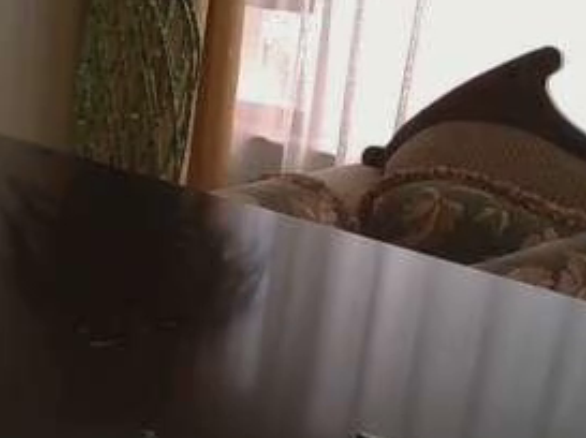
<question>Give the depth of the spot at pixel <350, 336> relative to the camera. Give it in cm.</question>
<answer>Approximately 39 cm.</answer>
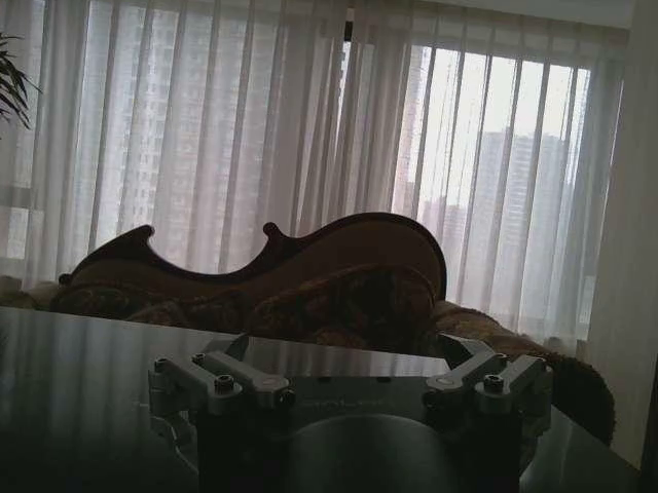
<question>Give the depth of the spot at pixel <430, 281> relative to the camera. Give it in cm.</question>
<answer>Approximately 171 cm.</answer>
